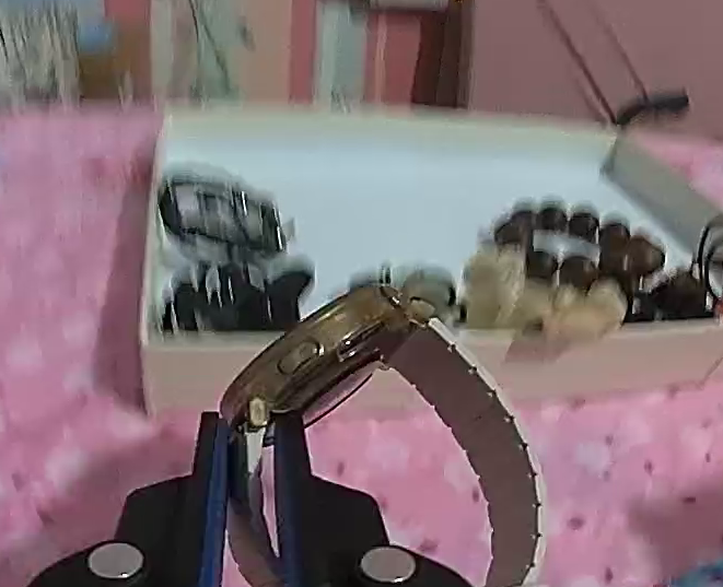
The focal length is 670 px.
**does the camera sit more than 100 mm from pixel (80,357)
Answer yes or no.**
yes

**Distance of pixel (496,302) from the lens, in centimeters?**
~23.9 cm

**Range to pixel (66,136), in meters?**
~0.422 m

